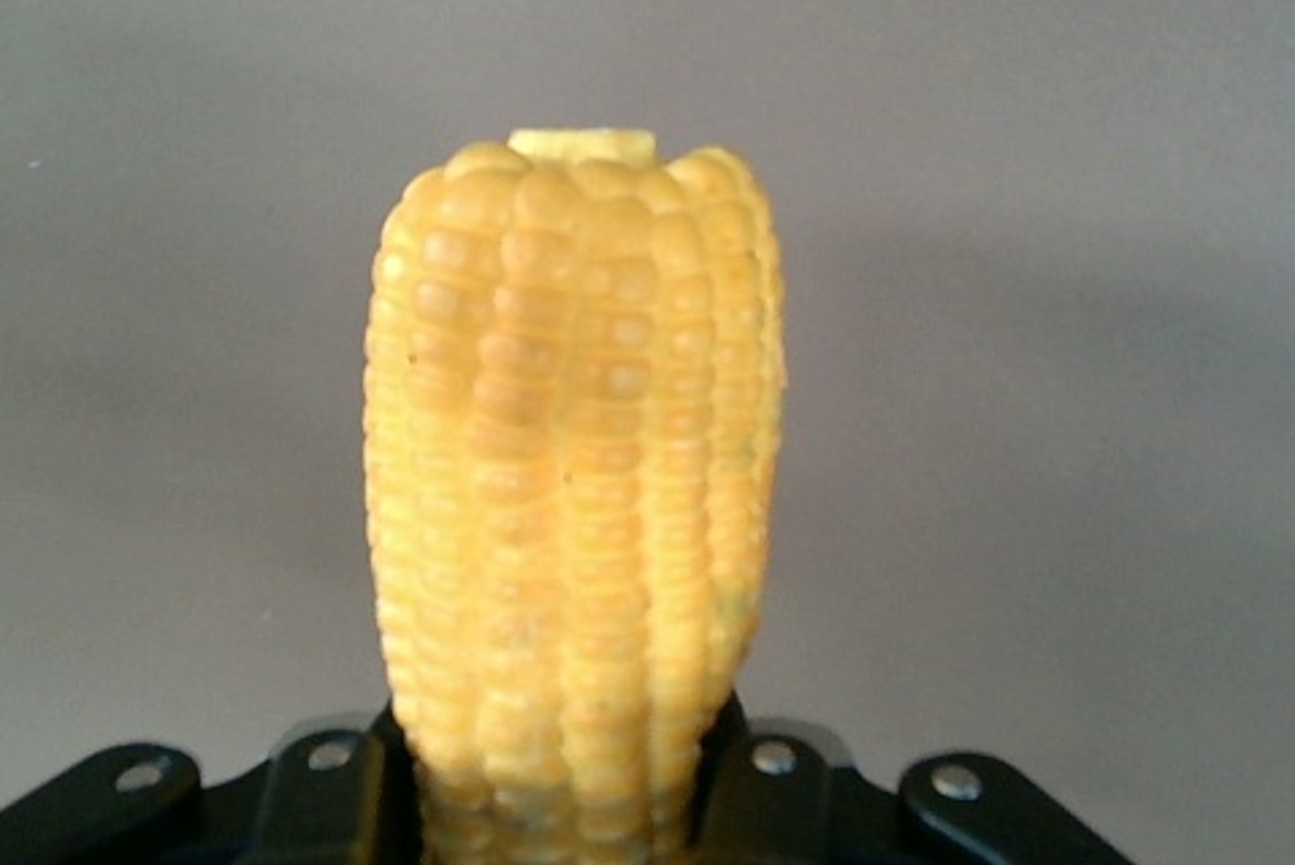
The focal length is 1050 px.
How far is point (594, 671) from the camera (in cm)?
11.2
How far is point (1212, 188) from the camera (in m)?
0.303
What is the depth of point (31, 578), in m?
0.379
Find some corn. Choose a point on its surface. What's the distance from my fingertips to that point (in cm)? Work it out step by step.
Where the fingertips would meet: at (585, 676), depth ≈ 16.4 cm
Corn: at (572, 337), depth ≈ 10.5 cm
Ahead = object depth - fingertip depth = 10.5 - 16.4 = -5.9 cm
Right of the fingertips ≈ 0.3 cm
Down from the fingertips ≈ -5.5 cm
Distance = √(ahead² + right² + down²) = √((-5.9)² + 0.3² + (-5.5)²) = 8.1 cm
